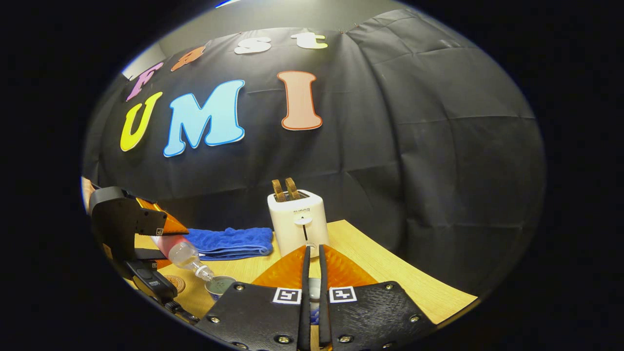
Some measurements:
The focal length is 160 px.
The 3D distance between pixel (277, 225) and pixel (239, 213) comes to 25.2 cm.
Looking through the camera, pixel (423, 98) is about 37.5 cm away.
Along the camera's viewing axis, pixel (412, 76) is 38.6 cm out.
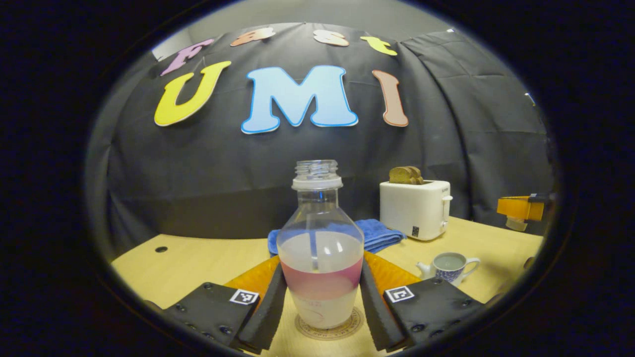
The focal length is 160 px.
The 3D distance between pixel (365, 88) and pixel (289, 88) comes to 29.6 cm.
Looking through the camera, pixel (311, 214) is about 10.0 cm away.
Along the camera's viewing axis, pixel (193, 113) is 39.4 cm out.
